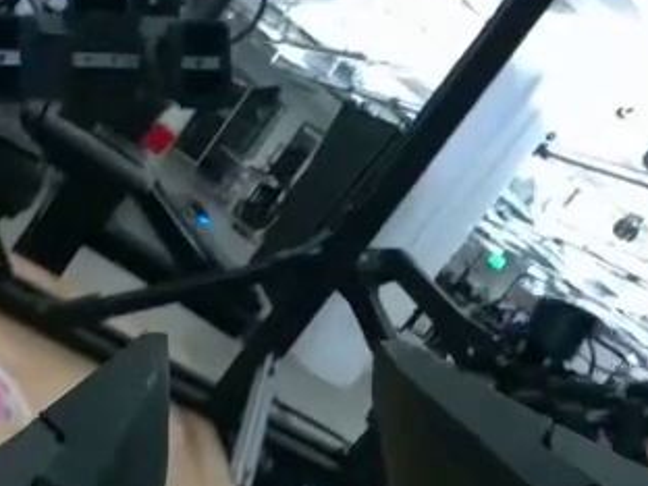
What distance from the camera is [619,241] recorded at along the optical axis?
201.24 inches

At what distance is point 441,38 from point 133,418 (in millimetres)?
5209

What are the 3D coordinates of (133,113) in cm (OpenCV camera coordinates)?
(-14.2, -9.7, 48.9)

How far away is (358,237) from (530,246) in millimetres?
4660

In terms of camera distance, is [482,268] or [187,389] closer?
[187,389]

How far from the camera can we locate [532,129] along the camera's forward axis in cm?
431.3

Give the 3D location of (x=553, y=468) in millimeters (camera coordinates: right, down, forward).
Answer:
(22, 22, 70)

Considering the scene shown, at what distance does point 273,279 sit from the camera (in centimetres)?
79.5

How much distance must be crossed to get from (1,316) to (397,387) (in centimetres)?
69.7

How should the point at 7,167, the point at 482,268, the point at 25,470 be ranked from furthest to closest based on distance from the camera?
the point at 482,268
the point at 7,167
the point at 25,470

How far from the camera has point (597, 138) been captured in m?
4.965

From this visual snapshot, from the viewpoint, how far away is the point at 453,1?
4913 millimetres

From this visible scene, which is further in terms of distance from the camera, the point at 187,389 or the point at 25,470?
the point at 187,389

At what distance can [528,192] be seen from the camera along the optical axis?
5.153 m

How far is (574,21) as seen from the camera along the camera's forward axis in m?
4.479

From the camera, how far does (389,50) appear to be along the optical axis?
16.506ft

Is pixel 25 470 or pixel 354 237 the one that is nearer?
pixel 25 470

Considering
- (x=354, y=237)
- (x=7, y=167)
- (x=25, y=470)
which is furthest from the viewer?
(x=354, y=237)

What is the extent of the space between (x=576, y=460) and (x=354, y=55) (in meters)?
5.089

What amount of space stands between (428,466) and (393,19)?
521.2cm

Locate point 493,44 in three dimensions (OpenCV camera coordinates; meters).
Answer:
(0.173, -0.208, 0.740)

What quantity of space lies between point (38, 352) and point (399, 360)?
667 mm

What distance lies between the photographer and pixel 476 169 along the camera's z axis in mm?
4295
